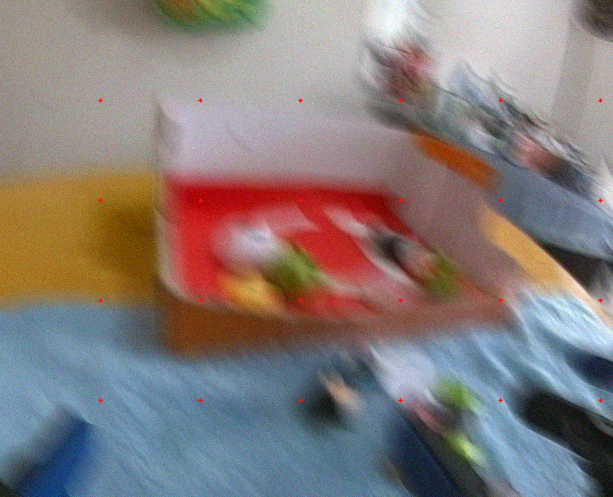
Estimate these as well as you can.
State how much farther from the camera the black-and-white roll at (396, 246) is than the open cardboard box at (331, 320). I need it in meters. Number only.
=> 0.132
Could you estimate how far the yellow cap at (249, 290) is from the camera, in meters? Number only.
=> 0.230
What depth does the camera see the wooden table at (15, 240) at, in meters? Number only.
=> 0.270
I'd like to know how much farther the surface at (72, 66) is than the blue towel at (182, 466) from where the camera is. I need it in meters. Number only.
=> 0.895
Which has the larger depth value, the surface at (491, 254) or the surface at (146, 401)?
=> surface at (491, 254)
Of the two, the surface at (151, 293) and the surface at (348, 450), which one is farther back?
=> surface at (151, 293)
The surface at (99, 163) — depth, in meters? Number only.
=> 1.249
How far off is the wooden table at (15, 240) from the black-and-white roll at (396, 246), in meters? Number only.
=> 0.364
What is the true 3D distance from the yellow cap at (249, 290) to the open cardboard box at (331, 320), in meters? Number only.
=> 0.060
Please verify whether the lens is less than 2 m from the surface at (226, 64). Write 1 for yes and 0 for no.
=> 1
